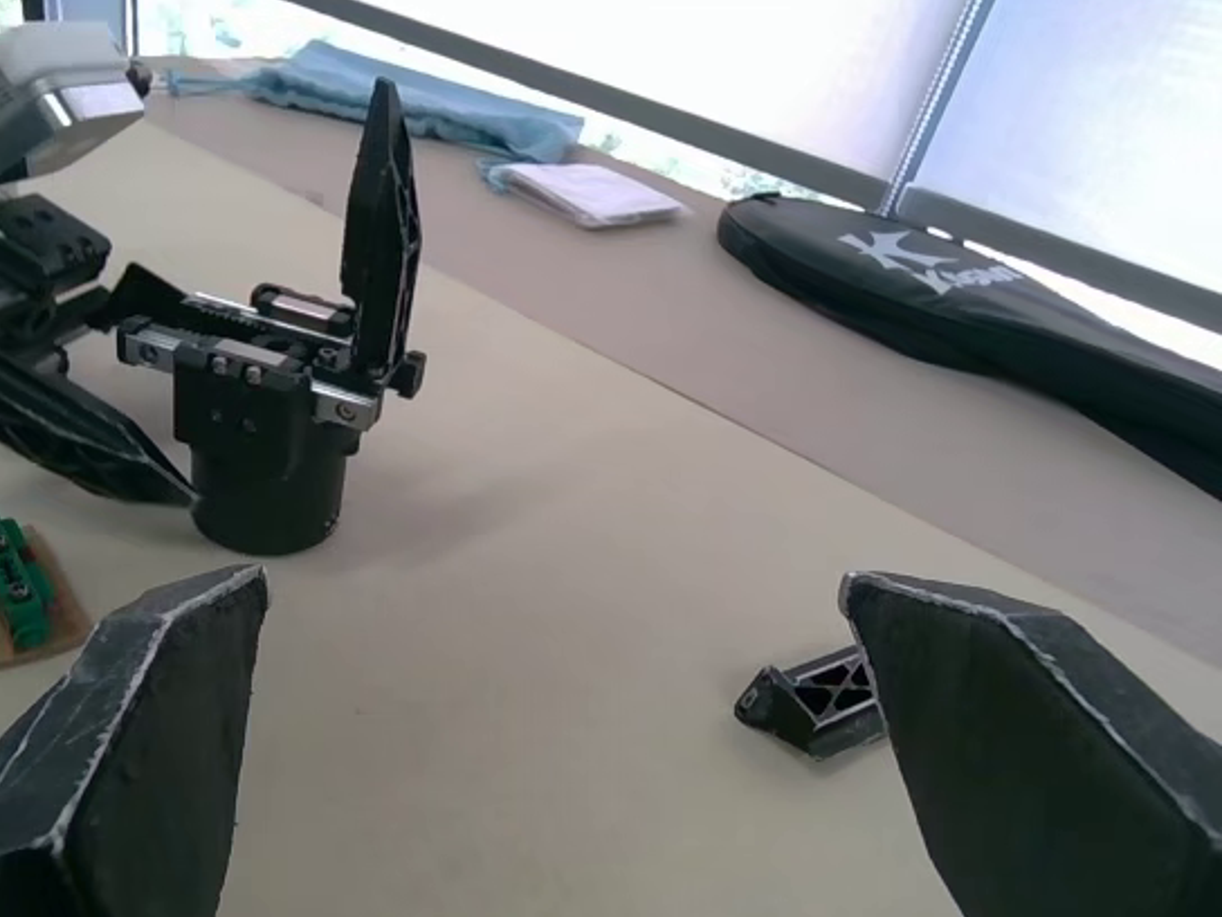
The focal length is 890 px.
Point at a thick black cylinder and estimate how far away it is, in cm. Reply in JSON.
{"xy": [250, 511], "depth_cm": 26.7}
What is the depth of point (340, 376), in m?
0.26
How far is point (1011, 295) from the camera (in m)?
0.60
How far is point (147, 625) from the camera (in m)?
0.08
